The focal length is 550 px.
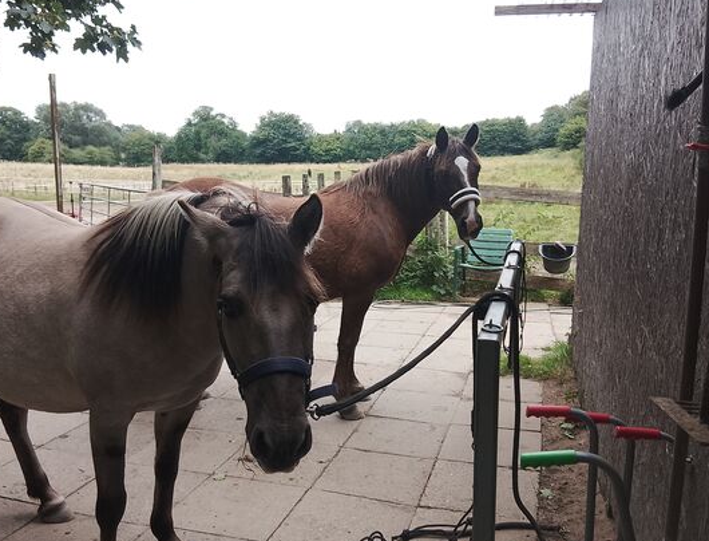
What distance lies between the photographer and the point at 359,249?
4185mm

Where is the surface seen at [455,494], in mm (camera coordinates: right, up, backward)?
(557, -1240, -3083)

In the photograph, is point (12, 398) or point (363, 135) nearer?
point (12, 398)

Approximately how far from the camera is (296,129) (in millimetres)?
32170

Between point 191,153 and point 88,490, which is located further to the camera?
point 191,153

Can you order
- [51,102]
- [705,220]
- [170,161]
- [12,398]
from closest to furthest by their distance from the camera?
1. [705,220]
2. [12,398]
3. [51,102]
4. [170,161]

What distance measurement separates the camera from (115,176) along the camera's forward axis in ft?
83.9

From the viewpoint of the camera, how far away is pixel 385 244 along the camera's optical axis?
4.26 m

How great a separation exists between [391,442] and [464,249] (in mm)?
5278

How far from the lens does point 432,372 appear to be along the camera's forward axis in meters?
5.11

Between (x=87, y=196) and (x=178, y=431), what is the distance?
10.8 meters

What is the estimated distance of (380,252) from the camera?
13.8ft

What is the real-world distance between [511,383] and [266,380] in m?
3.45

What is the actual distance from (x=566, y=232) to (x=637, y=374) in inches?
368

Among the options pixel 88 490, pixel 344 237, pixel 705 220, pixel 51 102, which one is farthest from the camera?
pixel 51 102

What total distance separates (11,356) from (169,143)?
37.4 m

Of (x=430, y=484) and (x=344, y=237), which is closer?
(x=430, y=484)

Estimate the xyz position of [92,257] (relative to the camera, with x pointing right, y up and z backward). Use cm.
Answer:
(-108, 5, -223)

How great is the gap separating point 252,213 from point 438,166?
2718 millimetres

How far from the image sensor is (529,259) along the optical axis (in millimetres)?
9119

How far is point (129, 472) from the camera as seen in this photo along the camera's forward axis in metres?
3.24

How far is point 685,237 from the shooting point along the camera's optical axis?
1877 millimetres

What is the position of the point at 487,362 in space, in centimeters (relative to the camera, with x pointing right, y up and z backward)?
(27, -18, -112)
